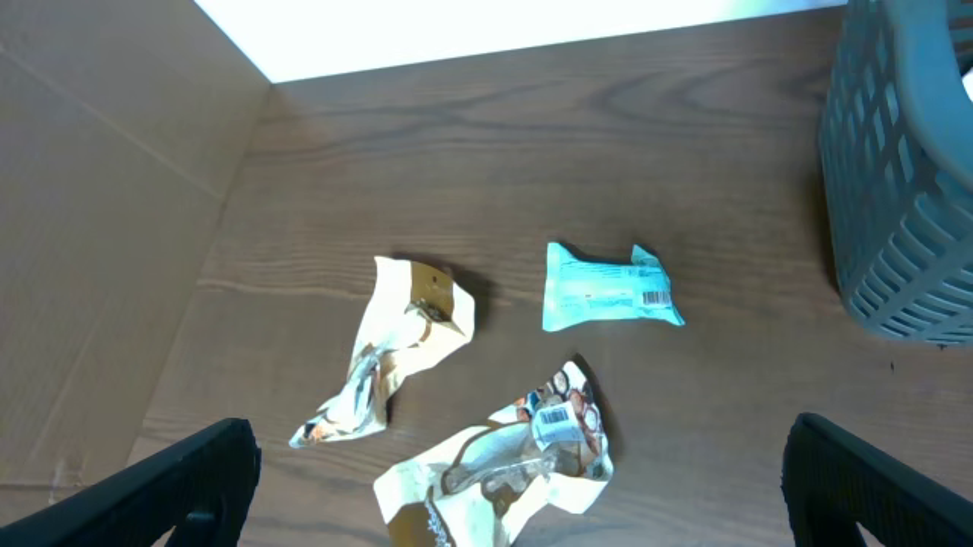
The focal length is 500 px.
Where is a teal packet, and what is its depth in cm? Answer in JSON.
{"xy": [596, 290], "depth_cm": 44.2}
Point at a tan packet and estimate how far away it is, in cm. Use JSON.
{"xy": [417, 319], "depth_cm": 47.6}
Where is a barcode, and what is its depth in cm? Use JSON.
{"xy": [654, 298], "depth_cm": 42.7}
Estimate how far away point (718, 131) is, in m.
0.51
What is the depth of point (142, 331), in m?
0.60
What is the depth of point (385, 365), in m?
0.48
